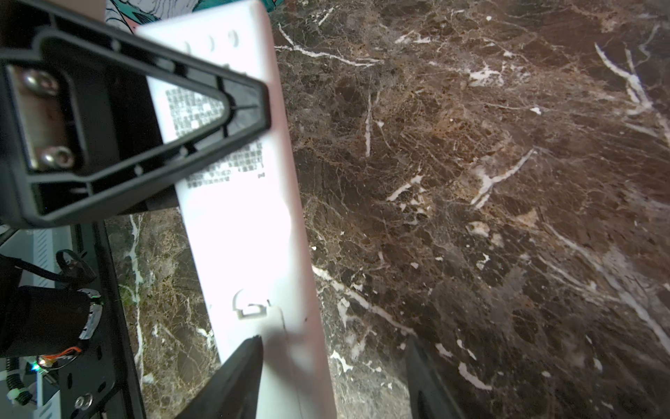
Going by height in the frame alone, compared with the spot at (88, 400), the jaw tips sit higher.
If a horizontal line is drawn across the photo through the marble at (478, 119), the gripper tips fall below it.
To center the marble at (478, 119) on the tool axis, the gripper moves 5.7 in right and 2.5 in up.
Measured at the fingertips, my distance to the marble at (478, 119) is 9.5 in.
